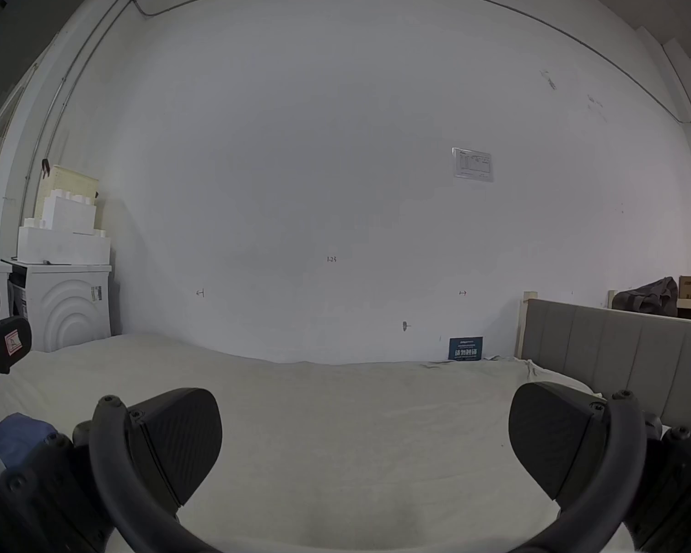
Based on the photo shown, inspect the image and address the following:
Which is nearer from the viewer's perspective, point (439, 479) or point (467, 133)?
point (439, 479)

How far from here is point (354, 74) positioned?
1101mm

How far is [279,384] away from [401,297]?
624mm

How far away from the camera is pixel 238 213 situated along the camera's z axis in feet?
3.755

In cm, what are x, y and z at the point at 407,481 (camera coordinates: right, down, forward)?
(10.9, 40.7, 40.2)

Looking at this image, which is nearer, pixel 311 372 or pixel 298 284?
pixel 311 372

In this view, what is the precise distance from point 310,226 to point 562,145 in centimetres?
158.3

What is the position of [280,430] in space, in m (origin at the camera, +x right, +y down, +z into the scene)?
(-0.168, 0.384, 0.571)

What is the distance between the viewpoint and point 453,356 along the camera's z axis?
112.5 cm

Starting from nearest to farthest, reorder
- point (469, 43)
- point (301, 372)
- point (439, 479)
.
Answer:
point (439, 479), point (301, 372), point (469, 43)

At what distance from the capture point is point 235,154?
44.77 inches

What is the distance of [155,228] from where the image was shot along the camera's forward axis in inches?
45.81

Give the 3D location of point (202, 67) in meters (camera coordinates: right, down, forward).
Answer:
(-0.949, -1.278, 1.124)

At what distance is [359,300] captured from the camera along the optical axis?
113.5cm

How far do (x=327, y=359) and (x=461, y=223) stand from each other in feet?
2.879

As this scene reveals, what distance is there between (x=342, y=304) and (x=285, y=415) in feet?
1.895

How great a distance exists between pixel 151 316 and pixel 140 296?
131 millimetres

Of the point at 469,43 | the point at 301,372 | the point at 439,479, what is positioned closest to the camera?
the point at 439,479

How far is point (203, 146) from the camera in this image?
1.141 metres

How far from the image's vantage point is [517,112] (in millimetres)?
1079

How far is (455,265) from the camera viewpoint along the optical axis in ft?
3.673

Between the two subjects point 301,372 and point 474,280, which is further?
point 474,280

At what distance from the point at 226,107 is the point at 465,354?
1.782 meters
